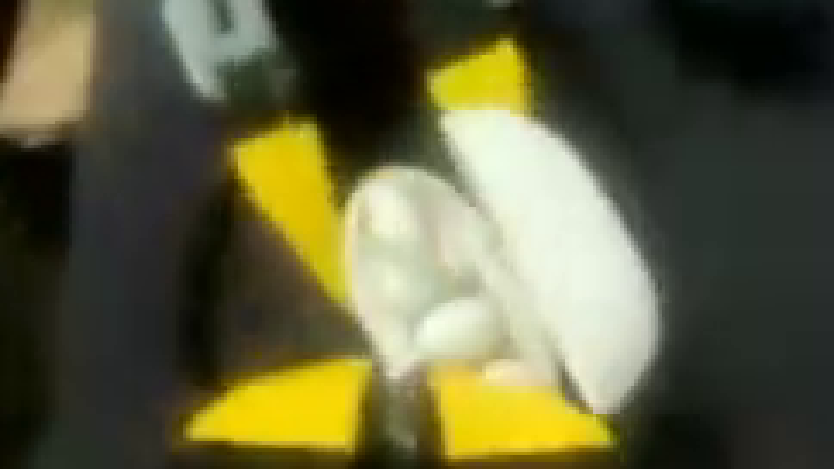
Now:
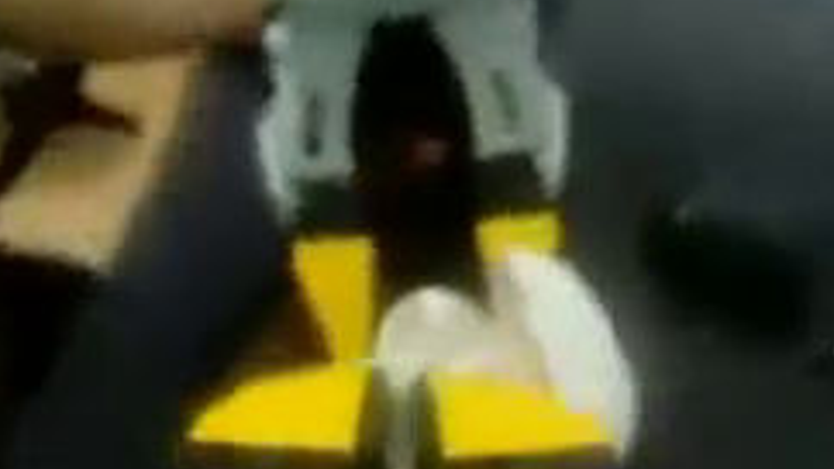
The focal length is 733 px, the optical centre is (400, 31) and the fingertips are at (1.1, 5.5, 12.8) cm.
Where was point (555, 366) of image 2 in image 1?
[542, 263]
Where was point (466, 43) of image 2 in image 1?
out of view
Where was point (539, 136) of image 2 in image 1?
out of view
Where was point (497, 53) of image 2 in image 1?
out of view
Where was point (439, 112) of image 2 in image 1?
out of view
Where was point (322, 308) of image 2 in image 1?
[276, 212]
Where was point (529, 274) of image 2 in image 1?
[495, 157]
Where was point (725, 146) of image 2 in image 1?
out of view
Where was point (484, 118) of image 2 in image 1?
out of view
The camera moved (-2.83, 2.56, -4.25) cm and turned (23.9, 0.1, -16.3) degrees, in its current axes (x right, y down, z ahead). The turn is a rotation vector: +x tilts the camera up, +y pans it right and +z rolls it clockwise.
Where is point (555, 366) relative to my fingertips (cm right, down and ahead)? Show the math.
In image 1: (542, 263)
Lens distortion: significant, but it mostly cancels in the depth
Without the rotation = (542, 263) rotated by (-23.9, -0.1, 16.3) degrees = (438, 719)
Disparity in y = 719 - 366 = 353 px
Pixels from centre = 719 - 31 = 688 px
Depth = (focal length * move down - pixels from centre * move ahead) / disparity = (733 * 2.56 - 688 * (-4.25)) / 353 = (1876.48 - (-2924)) / 353 = 4800.48 / 353 = 13.6 cm
Right of the camera ~ 3.2 cm
Down from the camera ~ 6.8 cm
Offset = (right, down, depth) - fingertips = (3.2, 6.8, 13.6) - (1.1, 5.5, 12.8) = (2.1, 1.3, 0.8) cm
Between the fingers? maybe
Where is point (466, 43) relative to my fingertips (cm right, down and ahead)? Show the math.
In image 1: out of view, so can't triangulate
Estimated depth ~ 23.6 cm
Right of the camera = (x - centre x) * depth / focal length = (466 - 400) * 23.6 / 733 = 2.1 cm
Down from the camera = (y - centre y) * depth / focal length = (43 - 31) * 23.6 / 733 = 0.4 cm
Offset = (right, down, depth) - fingertips = (2.1, 0.4, 23.6) - (1.1, 5.5, 12.8) = (1.0, -5.1, 10.8) cm
Between the fingers? no
